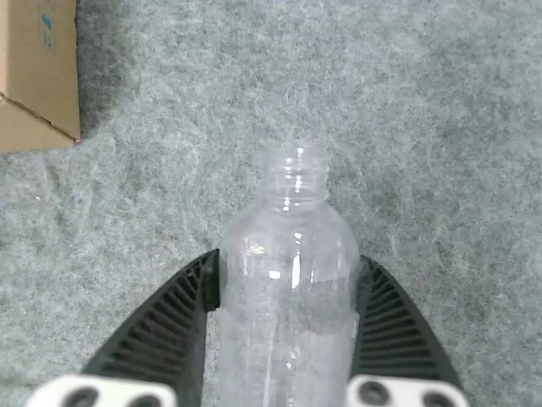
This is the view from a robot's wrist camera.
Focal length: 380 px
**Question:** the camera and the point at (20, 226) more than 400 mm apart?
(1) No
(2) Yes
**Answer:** (1)

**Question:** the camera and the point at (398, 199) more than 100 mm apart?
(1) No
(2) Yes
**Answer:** (2)

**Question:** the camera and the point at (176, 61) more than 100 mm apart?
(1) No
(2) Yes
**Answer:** (2)

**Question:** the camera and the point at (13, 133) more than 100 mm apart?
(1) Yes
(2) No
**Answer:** (1)

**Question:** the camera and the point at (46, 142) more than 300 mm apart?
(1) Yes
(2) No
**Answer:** (2)

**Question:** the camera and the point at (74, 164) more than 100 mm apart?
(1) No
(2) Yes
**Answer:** (2)

